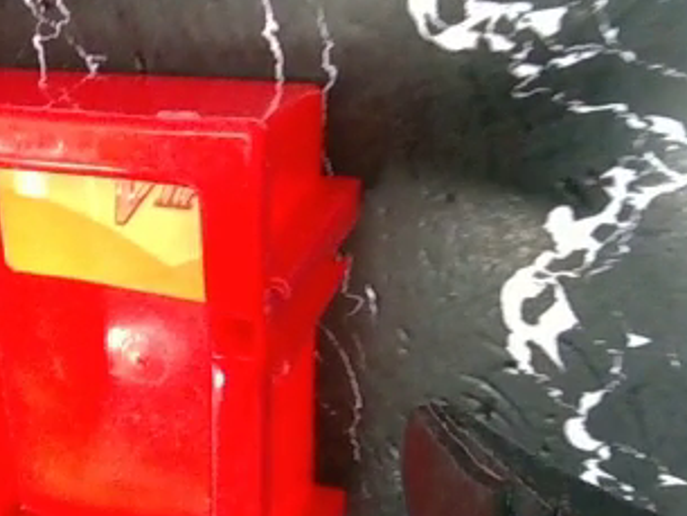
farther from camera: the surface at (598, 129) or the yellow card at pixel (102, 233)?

Farther: the yellow card at pixel (102, 233)

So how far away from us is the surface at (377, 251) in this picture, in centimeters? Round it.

Roughly 22 cm.

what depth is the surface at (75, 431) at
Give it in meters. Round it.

Maybe 0.26 m.

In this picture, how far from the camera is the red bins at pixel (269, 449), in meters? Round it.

Somewhere near 0.16 m.

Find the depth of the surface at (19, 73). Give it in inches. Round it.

About 9 in.

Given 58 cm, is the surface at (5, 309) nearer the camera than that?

yes

